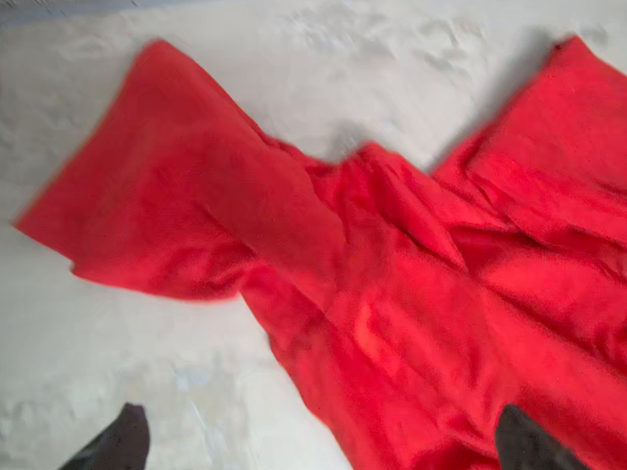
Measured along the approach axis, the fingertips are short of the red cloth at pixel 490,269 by 123 mm.
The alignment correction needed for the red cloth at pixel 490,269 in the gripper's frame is 108 mm to the right and 38 mm down.
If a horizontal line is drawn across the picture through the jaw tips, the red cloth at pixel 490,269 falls above it.
